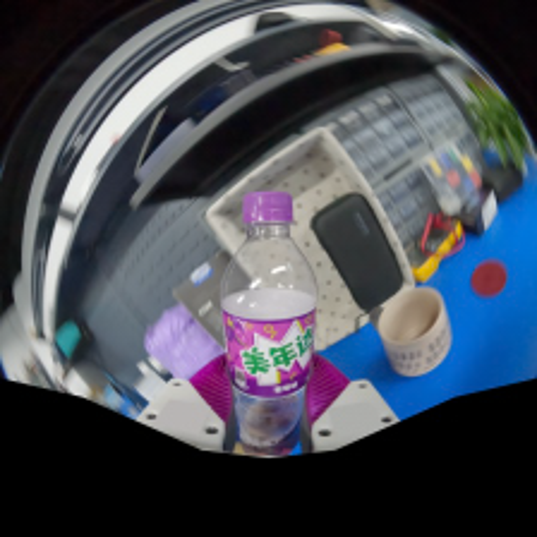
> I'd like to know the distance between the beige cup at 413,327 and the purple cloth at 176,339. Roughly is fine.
48 centimeters
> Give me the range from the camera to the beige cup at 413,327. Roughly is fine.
25 centimeters
